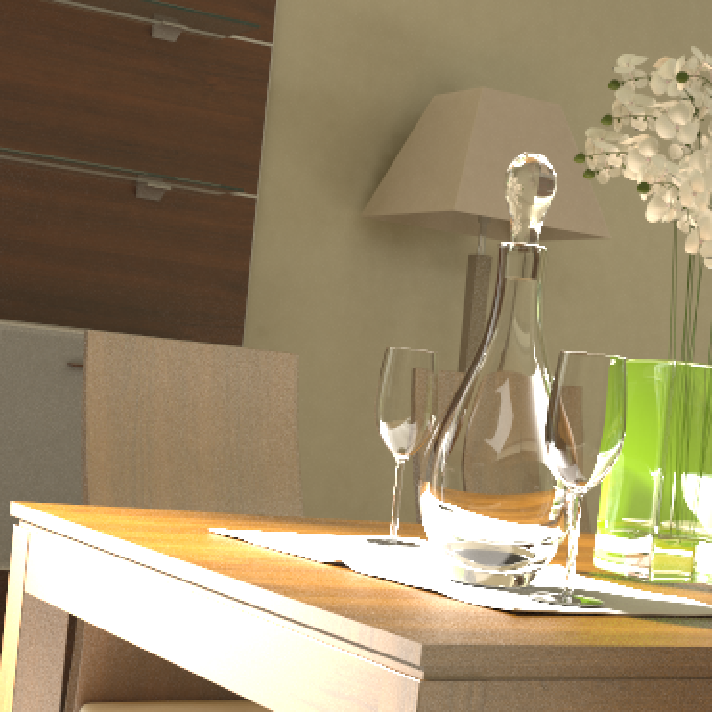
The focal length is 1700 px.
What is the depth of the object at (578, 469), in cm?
159.2
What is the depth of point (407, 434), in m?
1.976
